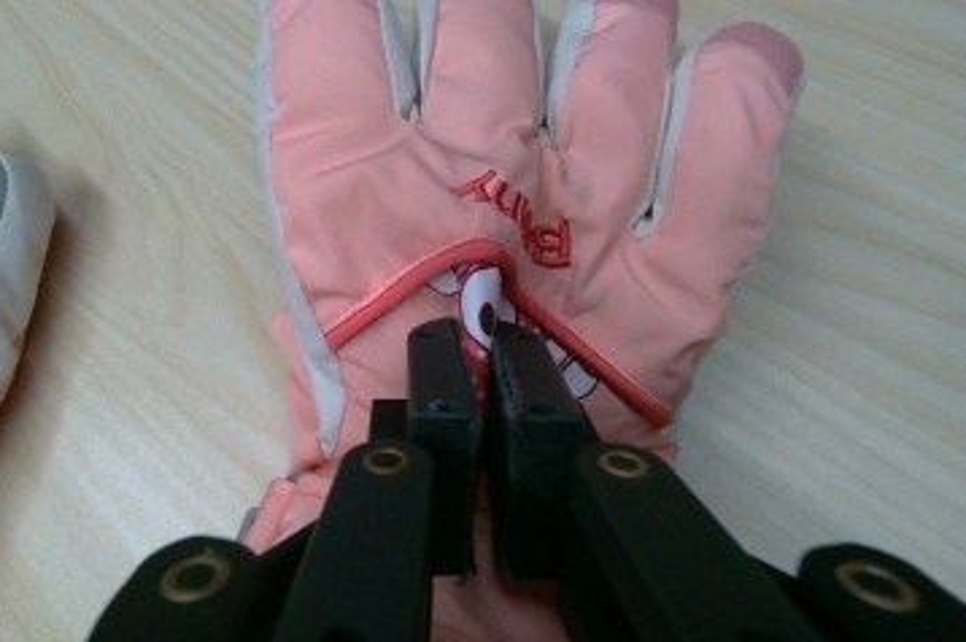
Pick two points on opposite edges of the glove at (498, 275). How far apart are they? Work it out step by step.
Physical span: about 8.5 cm
Opposite edges: (284, 270), (734, 282)
Apparent span = sqrt((734 - 284)^2 + (282 - 270)^2) = 450 px
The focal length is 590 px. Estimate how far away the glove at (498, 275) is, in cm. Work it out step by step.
Depth = focal length * physical span / apparent span = 590 * 8.5 / 450 = 11.1 cm
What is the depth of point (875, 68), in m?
0.15
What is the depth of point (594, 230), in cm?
11.5
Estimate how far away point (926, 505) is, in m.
0.12
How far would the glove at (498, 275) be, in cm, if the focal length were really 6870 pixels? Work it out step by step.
Depth = focal length * physical span / apparent span = 6870 * 8.5 / 450 = 129.8 cm
